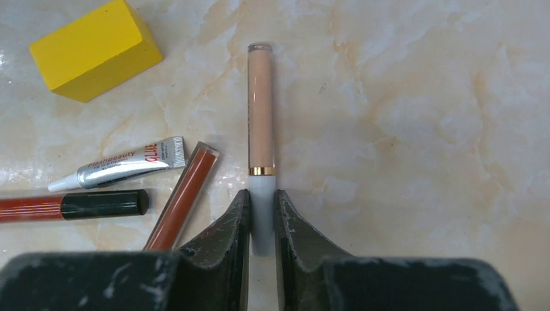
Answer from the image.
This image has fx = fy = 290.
the surface at x=445, y=155 → the surface at x=58, y=65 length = 19.5 cm.
camera-to-surface at x=73, y=14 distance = 15.9 cm.
viewer distance to the surface at x=542, y=245 = 14.8 cm.
range to the surface at x=85, y=22 = 13.3 cm.
the surface at x=331, y=92 z distance from camera = 15.4 cm.
the surface at x=445, y=155 observed depth = 15.2 cm.
the surface at x=58, y=65 z distance from camera = 13.2 cm.
range to the surface at x=526, y=229 = 14.9 cm.
